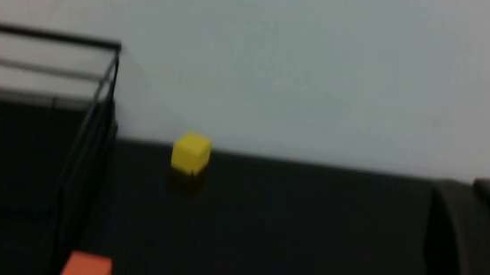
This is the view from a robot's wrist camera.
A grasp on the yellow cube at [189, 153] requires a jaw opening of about 5.0 cm.
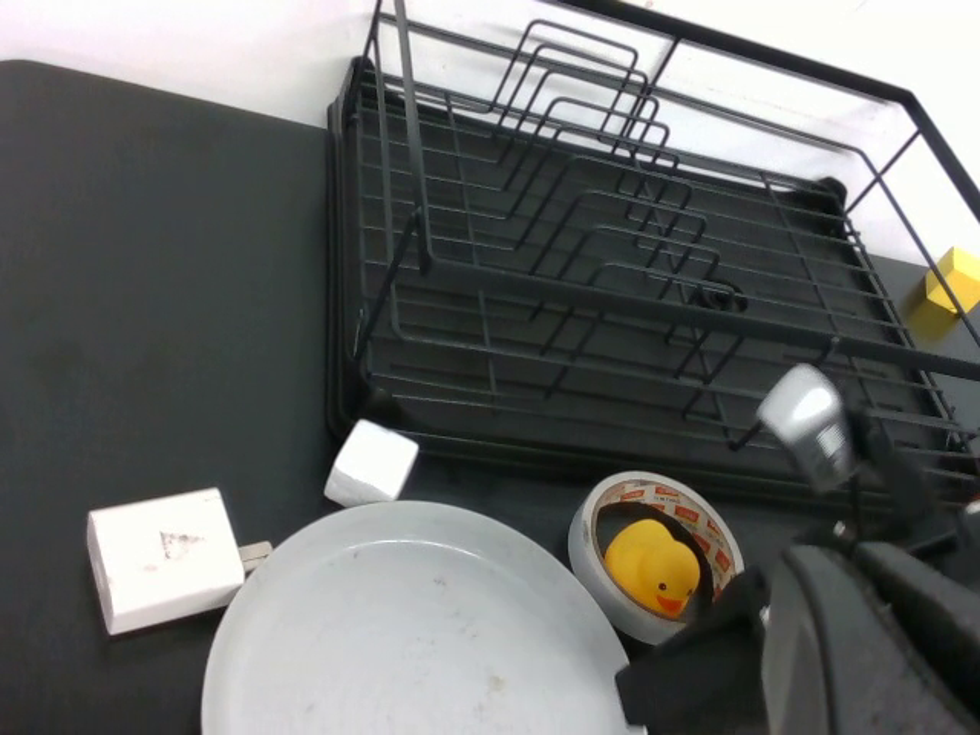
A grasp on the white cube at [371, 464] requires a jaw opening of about 3.5 cm.
